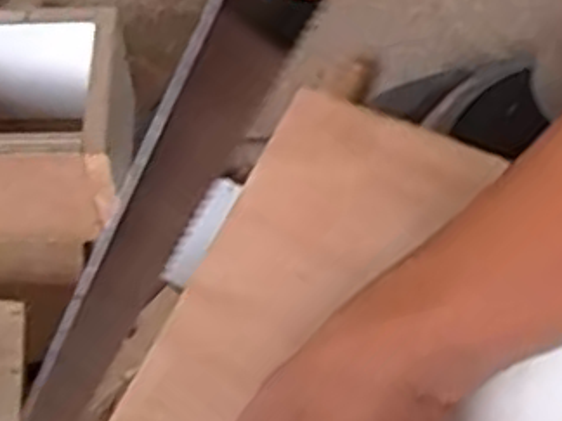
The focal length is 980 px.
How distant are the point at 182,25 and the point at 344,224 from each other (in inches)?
18.38

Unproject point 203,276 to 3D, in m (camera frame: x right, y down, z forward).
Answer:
(-0.035, 0.030, 0.439)

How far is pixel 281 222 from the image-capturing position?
0.445 m

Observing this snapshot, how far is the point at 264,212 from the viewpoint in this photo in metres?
0.447

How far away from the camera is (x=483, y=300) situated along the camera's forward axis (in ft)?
0.938

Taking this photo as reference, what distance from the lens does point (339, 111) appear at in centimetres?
45.9

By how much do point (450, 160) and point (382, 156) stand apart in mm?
30

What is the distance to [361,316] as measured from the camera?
1.088ft

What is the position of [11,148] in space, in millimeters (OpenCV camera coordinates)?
(-167, -39, 592)

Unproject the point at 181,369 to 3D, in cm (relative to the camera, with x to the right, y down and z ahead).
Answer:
(-4.4, 7.0, 42.6)

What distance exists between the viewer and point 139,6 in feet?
2.834

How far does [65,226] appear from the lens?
65.9 cm

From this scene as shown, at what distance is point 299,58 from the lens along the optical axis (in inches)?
33.04

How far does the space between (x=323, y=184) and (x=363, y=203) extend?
0.021 metres

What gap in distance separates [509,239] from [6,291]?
18.08 inches

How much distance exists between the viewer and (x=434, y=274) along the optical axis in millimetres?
303

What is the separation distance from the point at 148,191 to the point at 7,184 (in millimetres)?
174

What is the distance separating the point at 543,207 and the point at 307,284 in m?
0.181
